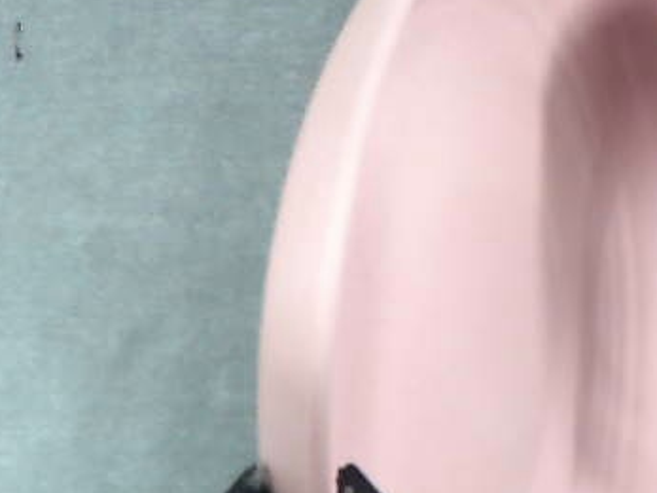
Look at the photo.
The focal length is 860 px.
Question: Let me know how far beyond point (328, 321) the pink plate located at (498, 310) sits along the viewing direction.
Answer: 10.0 cm, approximately.

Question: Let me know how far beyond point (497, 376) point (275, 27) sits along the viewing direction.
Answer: 12.3 cm, approximately.

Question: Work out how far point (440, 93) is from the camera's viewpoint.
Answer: Estimated at 17.2 cm.

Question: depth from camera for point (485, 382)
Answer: Approximately 19.6 cm.

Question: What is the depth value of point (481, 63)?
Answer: Estimated at 18.3 cm.

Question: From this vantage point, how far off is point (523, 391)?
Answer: Roughly 21.4 cm.

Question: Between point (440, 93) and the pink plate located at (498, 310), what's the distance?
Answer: It's about 5.6 cm.

